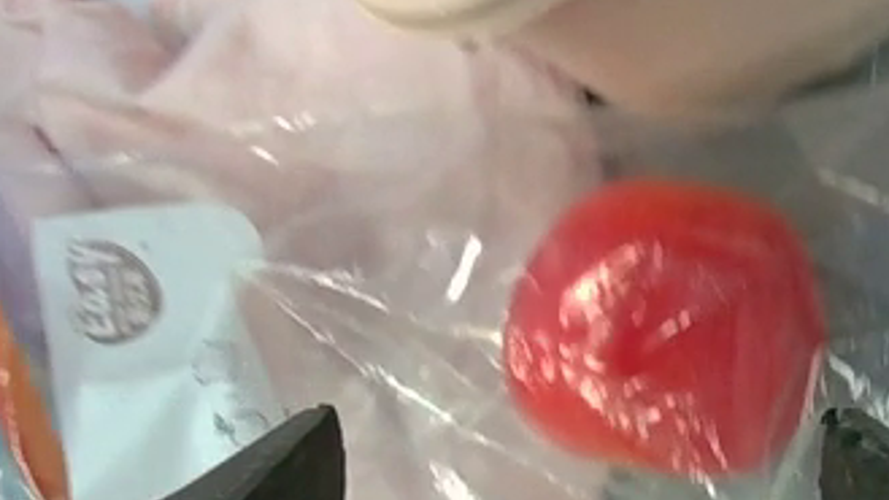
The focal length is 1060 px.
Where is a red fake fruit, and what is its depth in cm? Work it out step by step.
Pixel: (666, 325)
Opposite edges: (515, 295), (820, 356)
Size in the image = √((820 − 515)² + (356 − 295)²) = 311 px
Actual size ≈ 7.2 cm
Depth = focal length × actual size / size in the image = 1060 × 7.2 / 311 = 24.5 cm
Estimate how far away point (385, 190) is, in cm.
32.1
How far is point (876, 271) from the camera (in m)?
0.29
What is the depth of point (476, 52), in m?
0.31
